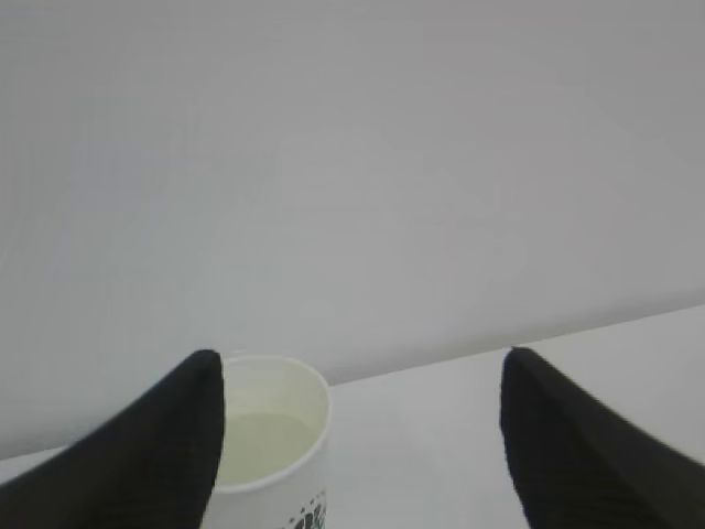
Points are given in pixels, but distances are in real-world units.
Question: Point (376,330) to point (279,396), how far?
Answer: 17.8 cm.

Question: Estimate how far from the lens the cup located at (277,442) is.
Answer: 27.8 cm.

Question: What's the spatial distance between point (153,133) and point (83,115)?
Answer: 3.9 cm.

